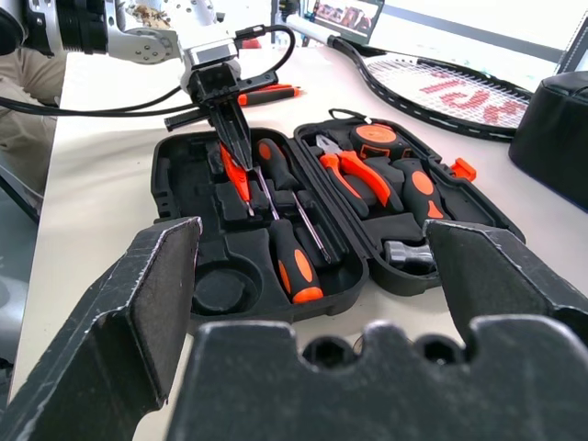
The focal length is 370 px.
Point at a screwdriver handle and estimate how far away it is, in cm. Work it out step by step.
Position in the image: (299, 276)
Edge pixels: (278, 266), (307, 255)
Size in pixels = √((307 - 278)² + (266 - 255)²) = 31 px
Actual size ≈ 2.3 cm
Depth = focal length × actual size / size in pixels = 370 × 2.3 / 31 = 27.5 cm
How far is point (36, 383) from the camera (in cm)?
5.2
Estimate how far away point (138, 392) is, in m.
0.065
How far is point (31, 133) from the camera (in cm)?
100.9
